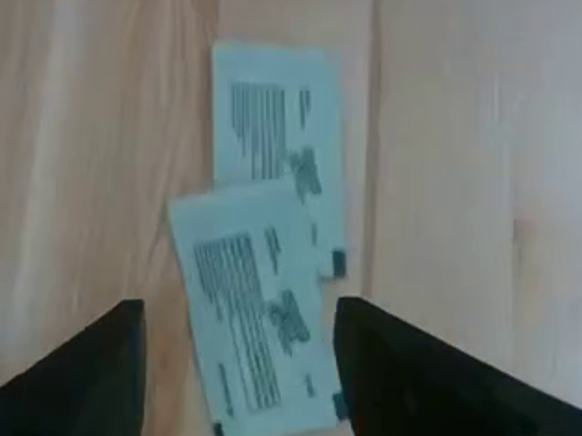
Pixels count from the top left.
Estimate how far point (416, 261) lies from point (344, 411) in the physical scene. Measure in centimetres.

4.4

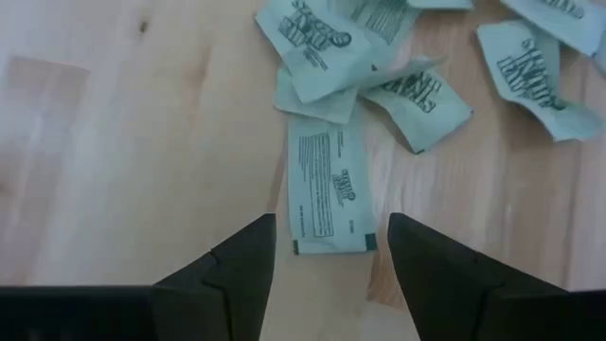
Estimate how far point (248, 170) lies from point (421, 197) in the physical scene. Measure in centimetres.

7.4

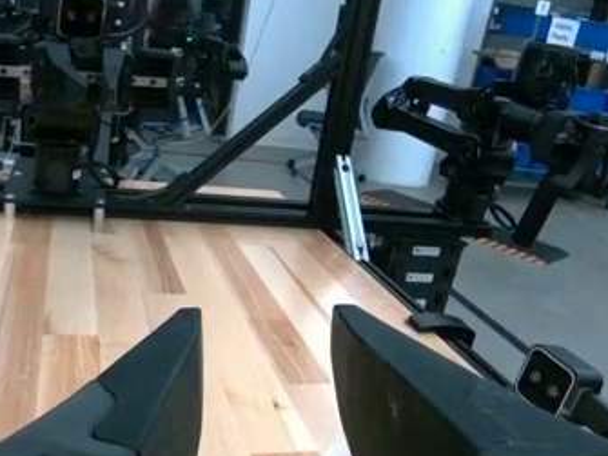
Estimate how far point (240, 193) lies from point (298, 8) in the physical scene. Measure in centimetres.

321.7

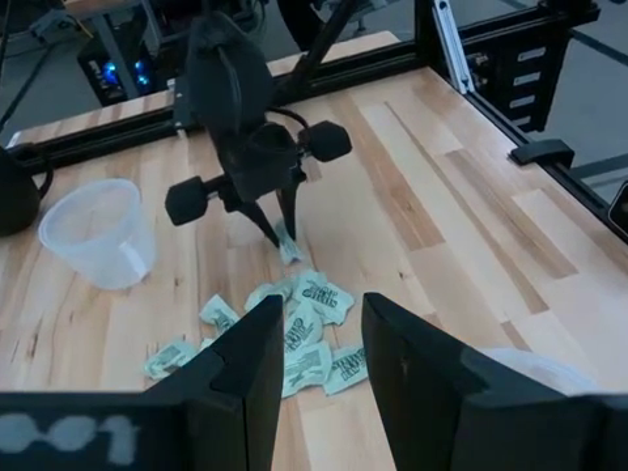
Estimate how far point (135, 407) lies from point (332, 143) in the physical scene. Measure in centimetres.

38.5

